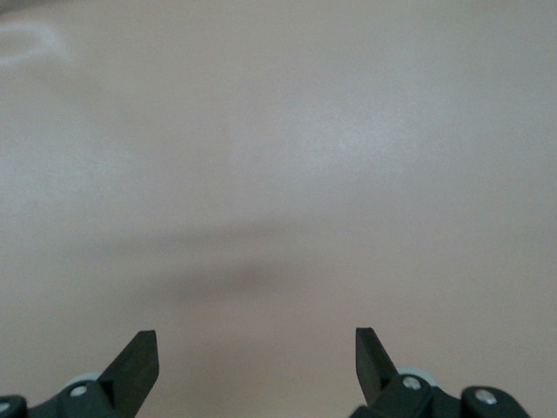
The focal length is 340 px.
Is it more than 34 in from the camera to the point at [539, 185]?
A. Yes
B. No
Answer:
B
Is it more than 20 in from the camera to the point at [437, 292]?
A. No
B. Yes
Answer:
B
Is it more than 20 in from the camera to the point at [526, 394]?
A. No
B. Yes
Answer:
B
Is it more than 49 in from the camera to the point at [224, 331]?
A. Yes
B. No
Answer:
B
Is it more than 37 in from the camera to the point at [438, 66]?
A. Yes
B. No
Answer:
B
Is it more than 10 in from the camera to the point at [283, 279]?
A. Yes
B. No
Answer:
A
